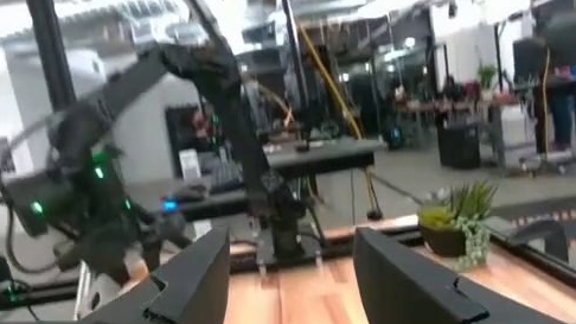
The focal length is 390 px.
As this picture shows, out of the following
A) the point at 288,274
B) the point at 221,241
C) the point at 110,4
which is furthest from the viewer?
the point at 110,4

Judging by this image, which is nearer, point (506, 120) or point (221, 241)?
point (221, 241)

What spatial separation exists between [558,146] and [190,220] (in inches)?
171.57

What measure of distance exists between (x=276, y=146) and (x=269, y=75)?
341.4 centimetres

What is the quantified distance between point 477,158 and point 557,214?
1744 mm

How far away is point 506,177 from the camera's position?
4039 millimetres

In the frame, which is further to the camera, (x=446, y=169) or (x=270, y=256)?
(x=446, y=169)

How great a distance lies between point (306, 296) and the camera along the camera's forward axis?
1.977 ft

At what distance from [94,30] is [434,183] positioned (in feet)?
13.57

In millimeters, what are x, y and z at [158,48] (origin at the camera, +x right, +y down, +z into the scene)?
(-193, -168, 563)

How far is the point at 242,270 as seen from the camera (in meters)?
0.73

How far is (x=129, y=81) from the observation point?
0.53 m

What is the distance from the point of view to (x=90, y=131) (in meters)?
0.47

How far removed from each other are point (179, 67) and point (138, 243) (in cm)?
26.8

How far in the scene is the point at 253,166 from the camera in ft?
2.28

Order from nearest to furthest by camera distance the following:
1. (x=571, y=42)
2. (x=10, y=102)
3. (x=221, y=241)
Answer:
(x=221, y=241)
(x=571, y=42)
(x=10, y=102)

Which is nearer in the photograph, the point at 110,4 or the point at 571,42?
the point at 571,42

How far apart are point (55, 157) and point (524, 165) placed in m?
4.57

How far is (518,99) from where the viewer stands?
4.23 m

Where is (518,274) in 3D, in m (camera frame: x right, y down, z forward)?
(0.334, 0.164, 0.575)

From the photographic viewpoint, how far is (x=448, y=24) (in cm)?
498.5

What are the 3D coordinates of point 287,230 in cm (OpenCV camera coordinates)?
(-0.3, 13.2, 73.4)

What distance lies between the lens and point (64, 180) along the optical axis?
46.0 cm
